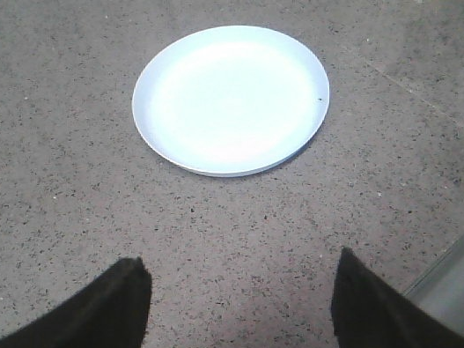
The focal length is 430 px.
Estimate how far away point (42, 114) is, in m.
0.43
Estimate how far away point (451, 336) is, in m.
0.08
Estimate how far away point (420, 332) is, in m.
0.08
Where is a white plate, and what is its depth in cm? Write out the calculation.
Location: (232, 99)
Opposite edges: (132, 100), (328, 100)
Size in the image = 328 - 132 = 196 px
True size ≈ 18.2 cm
Depth = focal length · true size / size in the image = 430 · 18.2 / 196 = 39.9 cm
